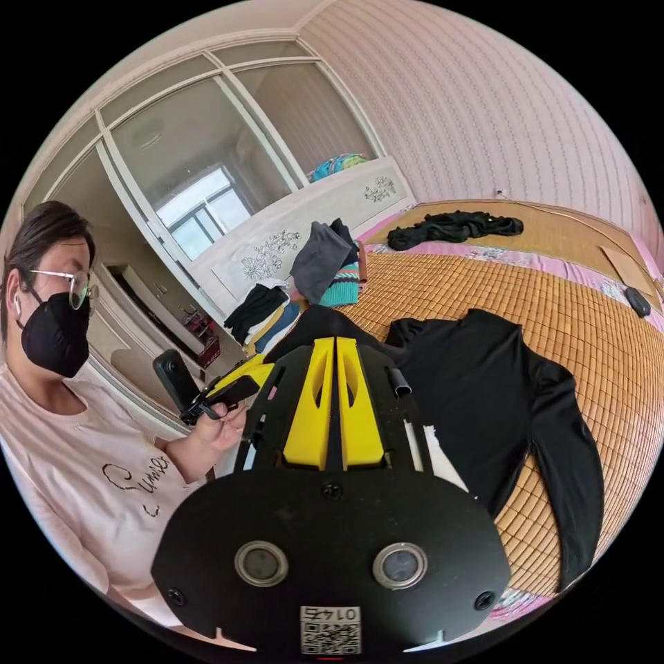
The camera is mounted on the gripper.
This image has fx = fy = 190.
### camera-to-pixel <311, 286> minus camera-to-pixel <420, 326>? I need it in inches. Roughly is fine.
11

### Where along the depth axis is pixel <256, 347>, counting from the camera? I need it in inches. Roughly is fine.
33

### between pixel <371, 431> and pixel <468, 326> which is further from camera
pixel <468, 326>

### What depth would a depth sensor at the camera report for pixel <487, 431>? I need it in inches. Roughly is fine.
11

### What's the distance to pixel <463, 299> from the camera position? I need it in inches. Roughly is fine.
21

